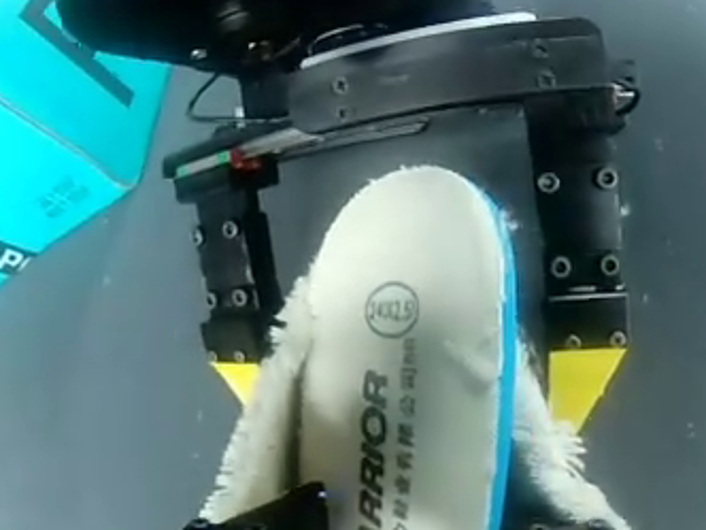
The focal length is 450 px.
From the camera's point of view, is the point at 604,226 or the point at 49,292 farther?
the point at 49,292

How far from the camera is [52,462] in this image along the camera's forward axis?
8.35 inches

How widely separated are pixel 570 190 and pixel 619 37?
14.1 centimetres

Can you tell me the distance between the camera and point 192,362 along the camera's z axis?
7.40 inches

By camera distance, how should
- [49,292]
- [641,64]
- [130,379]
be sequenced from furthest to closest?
[49,292]
[130,379]
[641,64]

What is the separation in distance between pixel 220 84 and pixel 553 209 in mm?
234

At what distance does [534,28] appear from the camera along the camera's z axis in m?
0.08

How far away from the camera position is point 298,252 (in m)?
0.18

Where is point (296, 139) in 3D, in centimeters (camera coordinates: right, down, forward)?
(-1.6, -3.5, 12.2)

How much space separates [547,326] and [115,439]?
0.21 meters

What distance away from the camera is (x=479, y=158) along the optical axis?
0.552 feet

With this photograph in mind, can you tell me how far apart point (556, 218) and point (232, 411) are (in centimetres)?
14.0

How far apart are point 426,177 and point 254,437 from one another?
0.245ft

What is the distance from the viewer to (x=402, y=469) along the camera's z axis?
0.288 ft

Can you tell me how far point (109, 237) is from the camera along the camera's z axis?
251 millimetres

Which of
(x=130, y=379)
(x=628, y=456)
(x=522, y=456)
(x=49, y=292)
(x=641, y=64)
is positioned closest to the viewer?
(x=522, y=456)

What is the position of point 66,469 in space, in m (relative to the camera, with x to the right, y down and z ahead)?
(-0.172, 0.110, 0.204)

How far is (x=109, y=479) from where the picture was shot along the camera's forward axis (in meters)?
0.19

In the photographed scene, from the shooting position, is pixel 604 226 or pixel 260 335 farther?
pixel 260 335

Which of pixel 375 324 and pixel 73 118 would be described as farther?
pixel 73 118

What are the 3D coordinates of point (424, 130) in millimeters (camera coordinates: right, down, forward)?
(29, -57, 184)

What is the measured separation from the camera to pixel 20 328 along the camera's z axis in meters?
0.27

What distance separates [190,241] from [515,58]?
0.18m
